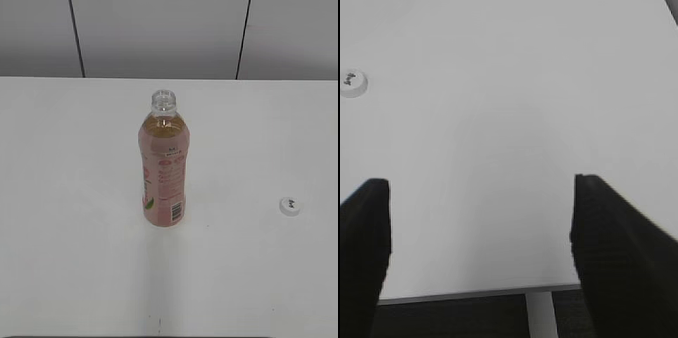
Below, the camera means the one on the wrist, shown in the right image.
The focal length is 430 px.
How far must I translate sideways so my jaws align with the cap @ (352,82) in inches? left by 5.1
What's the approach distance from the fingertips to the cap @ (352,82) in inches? 12.8
